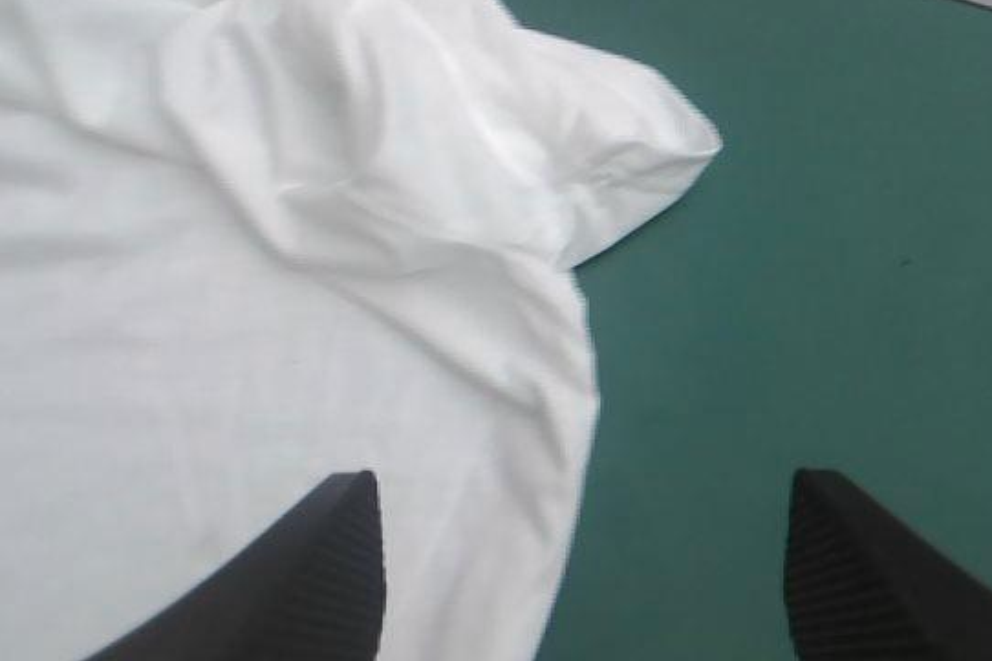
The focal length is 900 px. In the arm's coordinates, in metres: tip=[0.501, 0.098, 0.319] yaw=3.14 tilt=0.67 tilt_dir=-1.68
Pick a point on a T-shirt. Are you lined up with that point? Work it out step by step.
T-shirt: pixel (301, 193)
Where the gripper would land if lowered vertically: (512, 565)
Gap right in the image ≈ -0.092 m
Gap up in the image ≈ 0.147 m
Image right, in the arm's axes = (cos(yaw), sin(yaw)) = (cos(3.14), sin(3.14)) = (-1.000, 0.002)
Image up, in the arm's axes = (-sin(yaw), cos(yaw)) = (-0.002, -1.000)
Move = gap right × image right + gap up × image up = -0.092 × (-1.000, 0.002) + 0.147 × (-0.002, -1.000) = (0.092, -0.147) m
New position = tip + move = (0.501, 0.098) + (0.092, -0.147) = (0.593, -0.049) m
Length of the move = √(0.092² + (-0.147)²) = 0.173 m
Lined up (within 0.02 m)? 0.173 ≥ 0.02, so no
